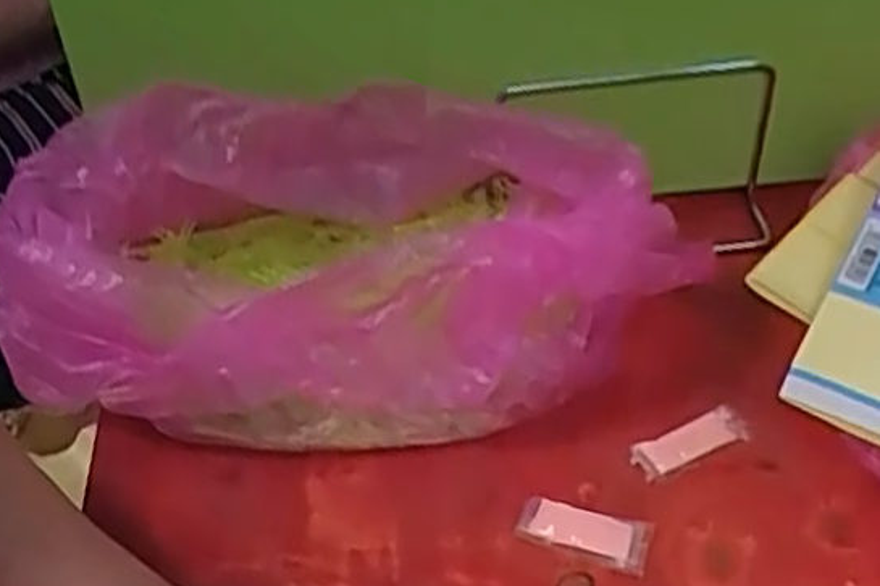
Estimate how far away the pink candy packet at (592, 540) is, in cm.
46.2
